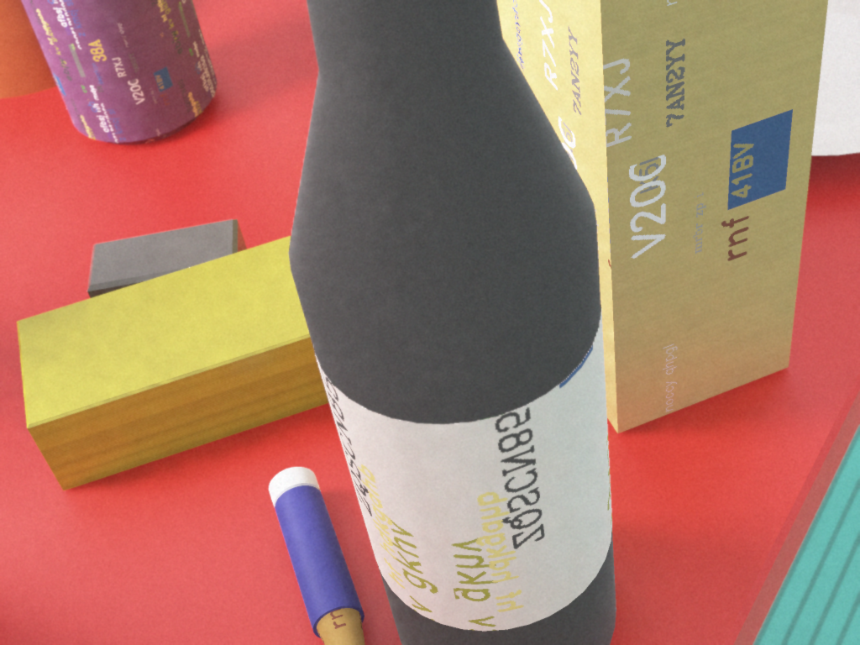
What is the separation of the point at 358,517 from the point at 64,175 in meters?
0.230

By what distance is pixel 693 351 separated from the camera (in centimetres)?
35.3

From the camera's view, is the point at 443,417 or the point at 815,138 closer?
the point at 443,417

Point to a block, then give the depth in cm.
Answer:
(168, 364), 36.8 cm

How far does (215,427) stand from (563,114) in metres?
0.153

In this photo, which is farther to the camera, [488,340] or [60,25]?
[60,25]

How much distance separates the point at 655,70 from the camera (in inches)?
11.03

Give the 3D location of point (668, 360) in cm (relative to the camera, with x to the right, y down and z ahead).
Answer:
(7.0, 1.1, 35.2)

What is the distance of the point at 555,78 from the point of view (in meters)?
0.308

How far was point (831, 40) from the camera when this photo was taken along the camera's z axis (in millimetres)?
490

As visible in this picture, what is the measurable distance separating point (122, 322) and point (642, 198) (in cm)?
17.5

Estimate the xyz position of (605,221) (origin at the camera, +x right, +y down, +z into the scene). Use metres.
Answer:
(0.045, -0.026, 0.309)

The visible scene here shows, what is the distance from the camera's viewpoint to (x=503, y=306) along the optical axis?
0.211 m

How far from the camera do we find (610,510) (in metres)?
0.287

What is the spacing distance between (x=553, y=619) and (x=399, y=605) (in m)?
0.039

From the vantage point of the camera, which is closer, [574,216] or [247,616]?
[574,216]

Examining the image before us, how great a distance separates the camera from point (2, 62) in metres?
0.541

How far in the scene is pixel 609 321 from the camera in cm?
33.5
